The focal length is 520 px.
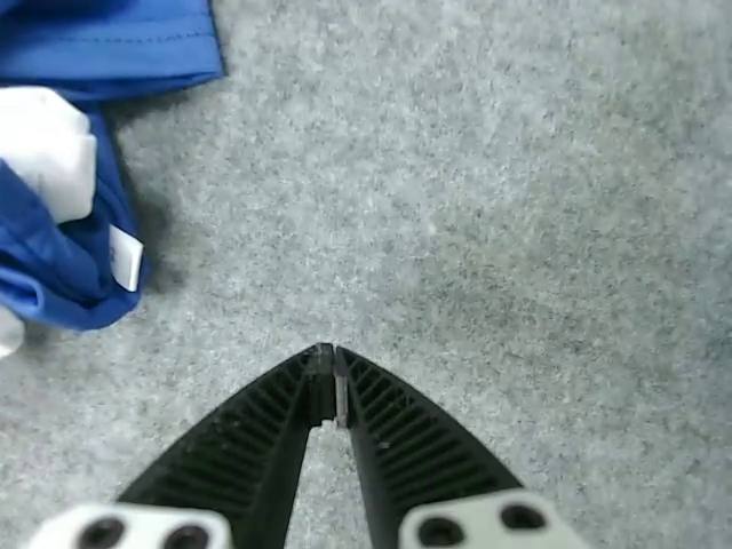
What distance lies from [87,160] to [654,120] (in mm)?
158

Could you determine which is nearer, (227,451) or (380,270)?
(227,451)

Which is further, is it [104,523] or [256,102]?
[256,102]

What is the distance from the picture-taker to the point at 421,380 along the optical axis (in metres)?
0.167

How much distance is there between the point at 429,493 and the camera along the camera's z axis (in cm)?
8.4

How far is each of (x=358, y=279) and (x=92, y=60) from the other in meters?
0.096

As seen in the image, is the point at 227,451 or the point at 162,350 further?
the point at 162,350

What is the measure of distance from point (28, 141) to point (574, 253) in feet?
0.493

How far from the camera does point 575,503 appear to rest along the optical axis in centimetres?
17.2

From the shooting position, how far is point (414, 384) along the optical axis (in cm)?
16.7

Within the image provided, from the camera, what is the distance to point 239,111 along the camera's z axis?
156 millimetres

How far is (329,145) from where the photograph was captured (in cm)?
15.7

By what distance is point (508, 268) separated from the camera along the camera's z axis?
0.162 m

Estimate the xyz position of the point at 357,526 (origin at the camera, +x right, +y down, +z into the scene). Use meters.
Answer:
(0.001, 0.086, 0.173)

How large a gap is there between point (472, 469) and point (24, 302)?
105 mm

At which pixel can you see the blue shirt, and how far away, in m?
(103, 45), 0.142 m

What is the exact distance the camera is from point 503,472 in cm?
8.6

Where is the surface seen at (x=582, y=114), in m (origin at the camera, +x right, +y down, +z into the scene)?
(0.068, -0.046, 0.156)
